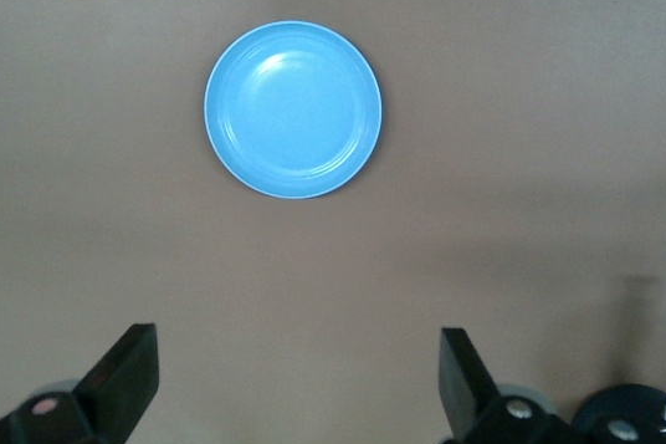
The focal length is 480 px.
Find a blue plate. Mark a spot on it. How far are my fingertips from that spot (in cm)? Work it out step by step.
Where the fingertips would meet: at (303, 338), depth ≈ 16.4 cm
Blue plate: at (291, 96), depth ≈ 55.1 cm
Ahead = object depth − fingertip depth = 55.1 − 16.4 = 38.7 cm
Right of the fingertips ≈ -3.9 cm
Down from the fingertips ≈ -13.7 cm
Distance = √(ahead² + right² + down²) = √(38.7² + (-3.9)² + (-13.7)²) = 41.2 cm
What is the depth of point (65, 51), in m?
0.557
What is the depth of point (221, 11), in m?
0.542
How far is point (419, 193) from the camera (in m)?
0.573
